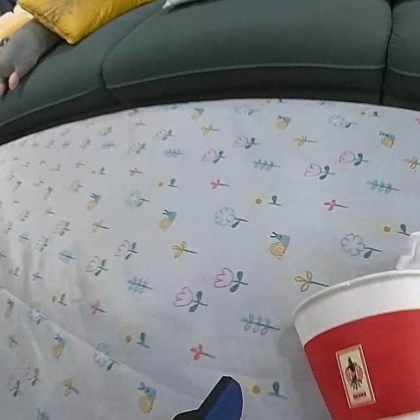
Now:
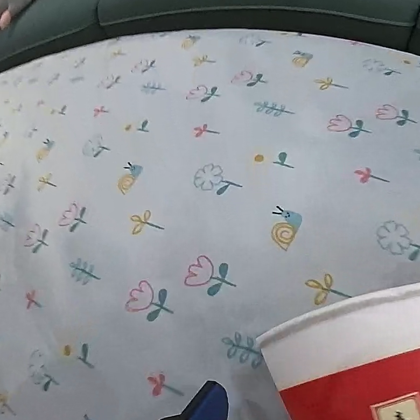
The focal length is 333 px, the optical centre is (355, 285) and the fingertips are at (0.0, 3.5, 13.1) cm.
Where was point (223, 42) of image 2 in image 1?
[222, 112]
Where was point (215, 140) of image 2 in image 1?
[226, 190]
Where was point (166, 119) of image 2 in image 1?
[189, 177]
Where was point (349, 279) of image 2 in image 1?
[325, 274]
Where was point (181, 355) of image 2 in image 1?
[214, 332]
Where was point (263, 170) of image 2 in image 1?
[261, 209]
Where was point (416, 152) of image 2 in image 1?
[368, 183]
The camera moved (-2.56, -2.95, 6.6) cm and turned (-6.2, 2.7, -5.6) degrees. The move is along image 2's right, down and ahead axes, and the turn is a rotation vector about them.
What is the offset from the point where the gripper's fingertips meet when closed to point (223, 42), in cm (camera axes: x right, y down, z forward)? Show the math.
In image 1: (222, 112)
Lens distortion: too large to triangulate
Estimated depth ≈ 18.6 cm
Right of the camera ≈ -9.9 cm
Down from the camera ≈ -18.3 cm
From the fingertips = (right, down, depth) - fingertips = (-9.9, -18.3, 18.6) - (0.0, 3.5, 13.1) = (-9.9, -21.8, 5.5) cm
Is that point where the fingertips would close? no
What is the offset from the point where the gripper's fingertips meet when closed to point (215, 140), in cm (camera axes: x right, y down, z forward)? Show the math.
In image 1: (226, 190)
Lens distortion: too large to triangulate
Estimated depth ≈ 15.6 cm
Right of the camera ≈ -7.6 cm
Down from the camera ≈ -7.8 cm
From the fingertips = (right, down, depth) - fingertips = (-7.6, -7.8, 15.6) - (0.0, 3.5, 13.1) = (-7.6, -11.3, 2.5) cm
Is that point where the fingertips would close? no
